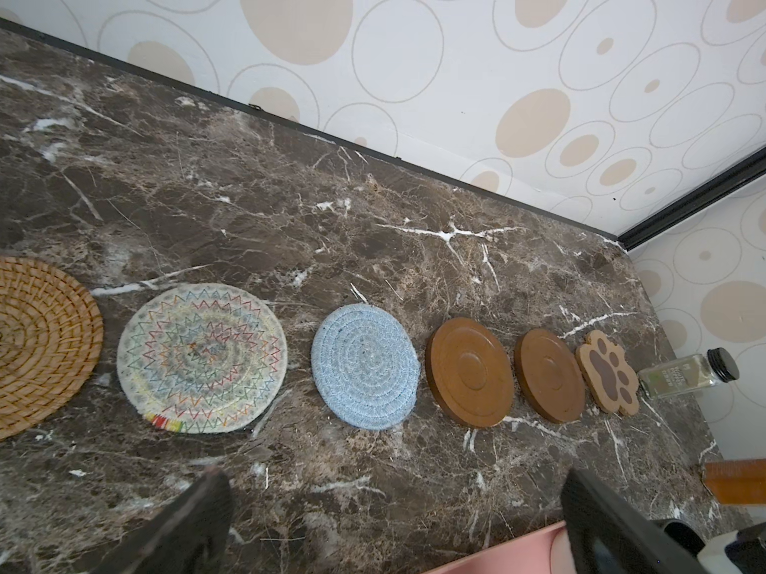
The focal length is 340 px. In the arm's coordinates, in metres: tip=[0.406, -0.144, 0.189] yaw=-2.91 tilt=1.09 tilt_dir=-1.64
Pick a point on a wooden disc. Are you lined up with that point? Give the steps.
Wooden disc: at (467, 360)
Spot straight below the gripper: (267, 510)
Offset right in the picture ~ 0.179 m
Offset up in the picture ~ 0.128 m
Picture right, in the arm's axes = (cos(yaw), sin(yaw)) = (cos(-2.91), sin(-2.91)) = (-0.973, -0.230)
Picture up, in the arm's axes = (-sin(yaw), cos(yaw)) = (0.230, -0.973)
Move = offset right * picture right + offset up * picture up = 0.179 * (-0.973, -0.230) + 0.128 * (0.230, -0.973) = (-0.145, -0.166) m
New position = tip + move = (0.406, -0.144) + (-0.145, -0.166) = (0.261, -0.310) m
Length of the move = sqrt((-0.145)**2 + (-0.166)**2) = 0.220 m
Lined up (within 0.02 m)? 0.220 >= 0.02, so no
